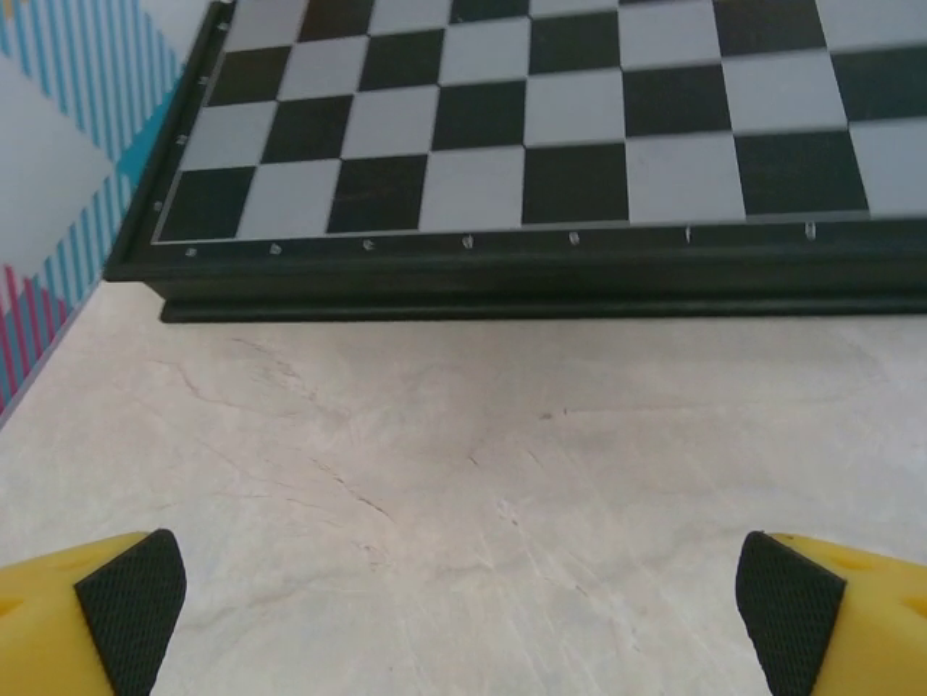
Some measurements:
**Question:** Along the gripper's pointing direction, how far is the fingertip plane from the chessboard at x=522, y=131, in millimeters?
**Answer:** 183

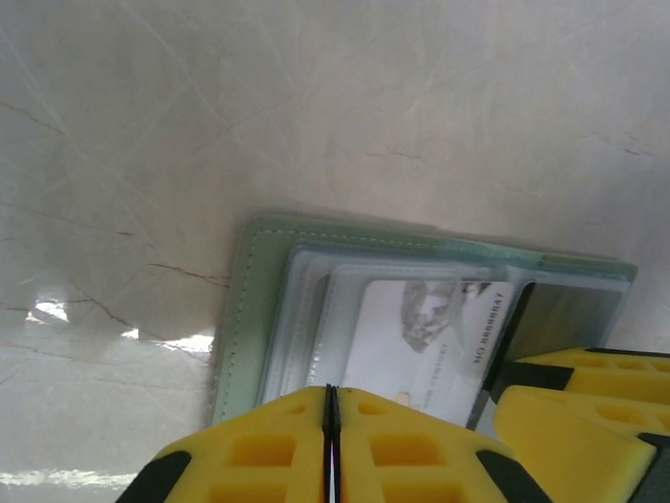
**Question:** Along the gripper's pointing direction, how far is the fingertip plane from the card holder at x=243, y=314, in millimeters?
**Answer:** 19

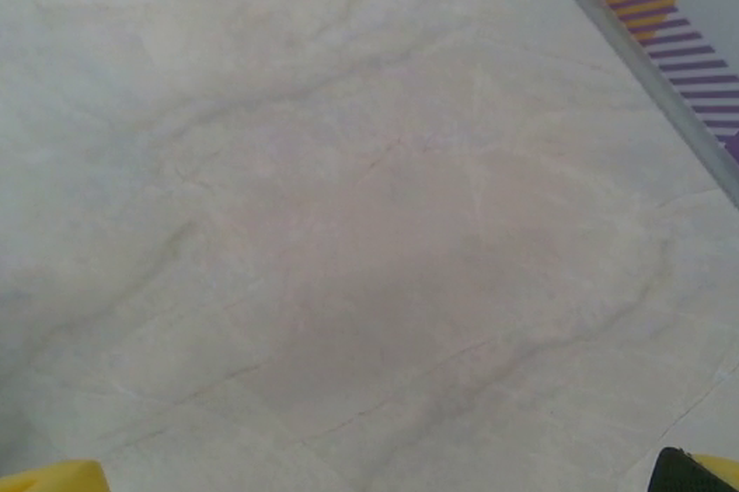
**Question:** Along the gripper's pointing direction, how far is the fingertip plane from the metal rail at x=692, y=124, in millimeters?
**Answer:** 218

